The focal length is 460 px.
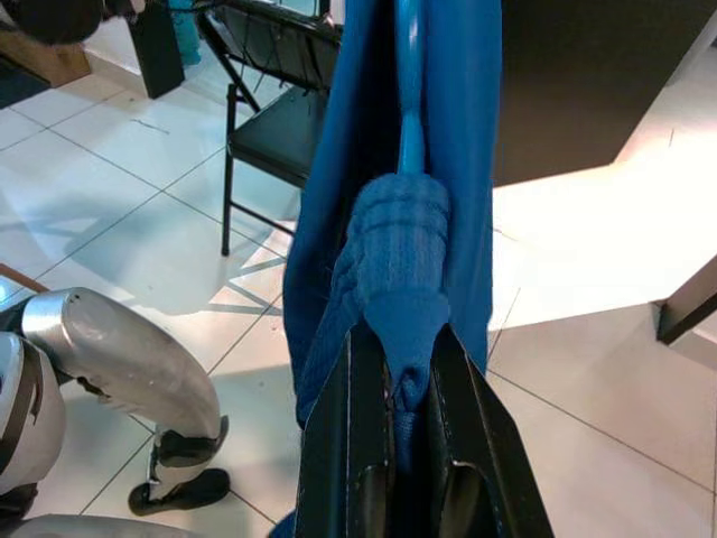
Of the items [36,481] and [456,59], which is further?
[36,481]

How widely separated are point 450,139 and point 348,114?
0.120 ft

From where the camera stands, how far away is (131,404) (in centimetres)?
50.5

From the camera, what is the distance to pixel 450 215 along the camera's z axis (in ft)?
0.355

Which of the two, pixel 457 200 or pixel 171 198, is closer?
pixel 457 200

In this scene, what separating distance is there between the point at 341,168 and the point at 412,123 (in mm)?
34

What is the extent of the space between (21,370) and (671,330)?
1.250m

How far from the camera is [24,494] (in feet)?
1.121

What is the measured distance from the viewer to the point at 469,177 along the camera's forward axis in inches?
4.40

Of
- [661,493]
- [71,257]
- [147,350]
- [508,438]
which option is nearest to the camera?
[508,438]

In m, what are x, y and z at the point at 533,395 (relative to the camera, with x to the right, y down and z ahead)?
(0.391, 0.297, 0.985)

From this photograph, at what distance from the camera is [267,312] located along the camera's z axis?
1145mm

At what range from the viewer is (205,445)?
64.4 cm

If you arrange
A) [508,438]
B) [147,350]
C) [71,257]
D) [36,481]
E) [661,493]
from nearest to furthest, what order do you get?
1. [508,438]
2. [36,481]
3. [147,350]
4. [661,493]
5. [71,257]

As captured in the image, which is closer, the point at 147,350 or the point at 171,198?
the point at 147,350

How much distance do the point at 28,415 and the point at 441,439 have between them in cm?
38.8

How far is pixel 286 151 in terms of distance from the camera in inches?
37.08

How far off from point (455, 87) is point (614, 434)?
41.86 inches

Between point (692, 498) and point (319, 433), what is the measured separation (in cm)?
113.8

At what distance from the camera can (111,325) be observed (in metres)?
0.453

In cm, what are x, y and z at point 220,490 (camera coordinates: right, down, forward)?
(-26.0, 43.6, 84.5)

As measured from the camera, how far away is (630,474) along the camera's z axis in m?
0.898

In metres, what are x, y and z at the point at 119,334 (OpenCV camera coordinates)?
(-0.244, 0.076, 0.457)
